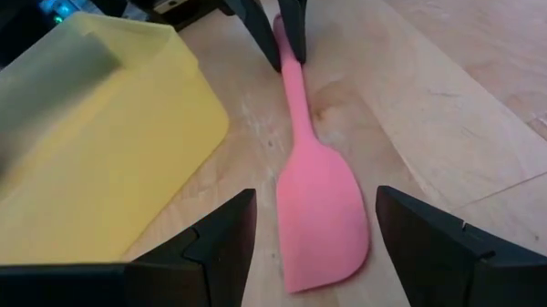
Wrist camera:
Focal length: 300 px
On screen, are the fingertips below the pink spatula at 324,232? no
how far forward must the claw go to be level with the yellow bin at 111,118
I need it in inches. 1.2
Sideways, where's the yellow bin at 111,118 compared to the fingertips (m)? 0.089 to the left
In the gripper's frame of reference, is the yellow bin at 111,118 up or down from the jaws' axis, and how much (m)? 0.022 up
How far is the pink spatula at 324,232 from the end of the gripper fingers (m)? 0.015
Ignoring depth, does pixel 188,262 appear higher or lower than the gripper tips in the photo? lower
